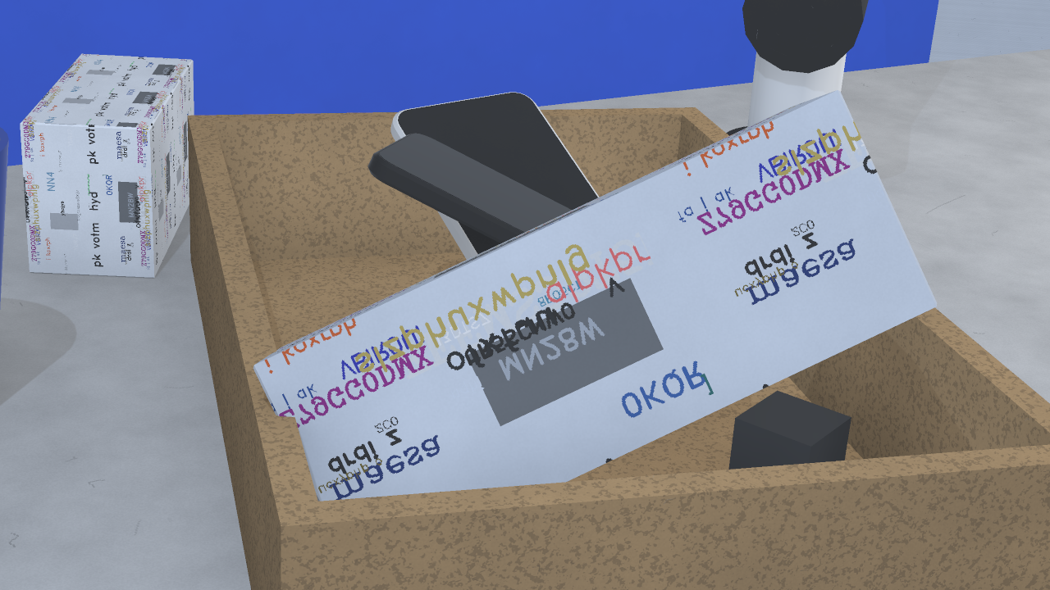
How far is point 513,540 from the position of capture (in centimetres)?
45.7

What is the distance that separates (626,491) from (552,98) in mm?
853

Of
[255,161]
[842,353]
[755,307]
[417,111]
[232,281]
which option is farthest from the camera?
[255,161]

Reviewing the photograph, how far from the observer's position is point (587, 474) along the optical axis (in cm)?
61.9

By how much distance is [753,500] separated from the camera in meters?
0.47

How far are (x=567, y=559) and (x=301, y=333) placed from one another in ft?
0.94

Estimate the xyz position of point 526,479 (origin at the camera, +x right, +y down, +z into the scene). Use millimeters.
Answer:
(0, 57, 498)

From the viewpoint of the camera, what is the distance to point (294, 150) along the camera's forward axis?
781mm

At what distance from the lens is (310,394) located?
1.623ft

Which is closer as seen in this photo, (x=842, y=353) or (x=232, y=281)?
(x=232, y=281)

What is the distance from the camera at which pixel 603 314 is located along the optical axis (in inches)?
19.56

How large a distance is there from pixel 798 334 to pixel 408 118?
0.851ft

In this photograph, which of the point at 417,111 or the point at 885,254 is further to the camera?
the point at 417,111

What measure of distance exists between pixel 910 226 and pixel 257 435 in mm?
525

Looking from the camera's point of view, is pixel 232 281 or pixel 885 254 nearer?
pixel 885 254

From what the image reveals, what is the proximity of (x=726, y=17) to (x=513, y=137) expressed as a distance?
68.7cm

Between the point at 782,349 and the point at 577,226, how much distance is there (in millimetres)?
75

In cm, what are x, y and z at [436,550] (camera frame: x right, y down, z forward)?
(-2.5, 7.2, 45.2)

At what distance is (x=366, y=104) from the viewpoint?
120.4 centimetres

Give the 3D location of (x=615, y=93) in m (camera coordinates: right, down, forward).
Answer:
(0.075, -0.166, 1.322)

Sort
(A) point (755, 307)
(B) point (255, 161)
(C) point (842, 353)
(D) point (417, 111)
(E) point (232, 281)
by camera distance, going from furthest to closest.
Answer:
(B) point (255, 161) > (D) point (417, 111) > (C) point (842, 353) > (E) point (232, 281) > (A) point (755, 307)

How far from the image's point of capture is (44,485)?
59.3cm

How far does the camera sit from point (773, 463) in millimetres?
596
